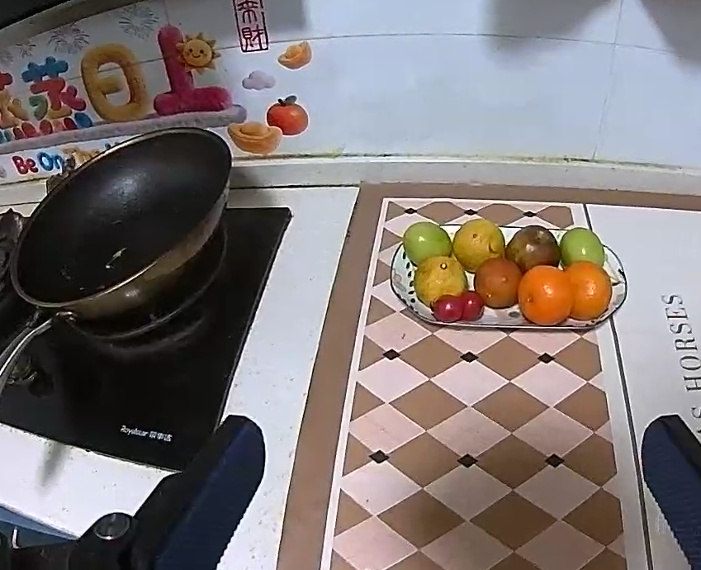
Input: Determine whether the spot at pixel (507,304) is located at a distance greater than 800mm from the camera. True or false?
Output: false
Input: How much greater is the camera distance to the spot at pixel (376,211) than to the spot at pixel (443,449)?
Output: 251mm
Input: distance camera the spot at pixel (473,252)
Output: 564mm
